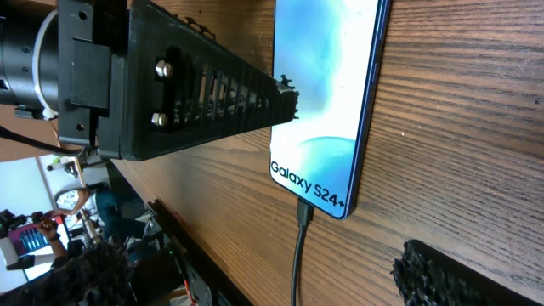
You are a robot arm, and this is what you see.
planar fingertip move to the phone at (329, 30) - right: 32 millimetres / up: 69 millimetres
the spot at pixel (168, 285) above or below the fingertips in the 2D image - below
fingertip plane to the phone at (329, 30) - 95 millimetres
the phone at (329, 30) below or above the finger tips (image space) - above
